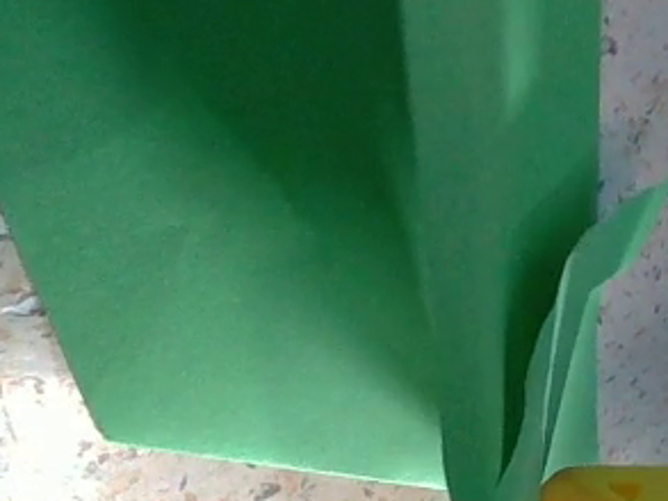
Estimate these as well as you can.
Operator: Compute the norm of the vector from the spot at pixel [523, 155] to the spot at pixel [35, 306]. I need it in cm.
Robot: 7.3 centimeters
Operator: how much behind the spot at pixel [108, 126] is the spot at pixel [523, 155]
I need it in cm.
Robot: 3.1 centimeters
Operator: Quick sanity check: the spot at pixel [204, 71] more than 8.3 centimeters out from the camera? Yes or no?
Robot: Yes
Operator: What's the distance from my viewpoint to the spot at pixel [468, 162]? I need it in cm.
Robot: 13.1 centimeters
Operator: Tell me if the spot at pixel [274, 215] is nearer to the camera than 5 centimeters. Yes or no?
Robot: No
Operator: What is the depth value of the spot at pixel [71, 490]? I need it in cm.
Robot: 12.6 centimeters
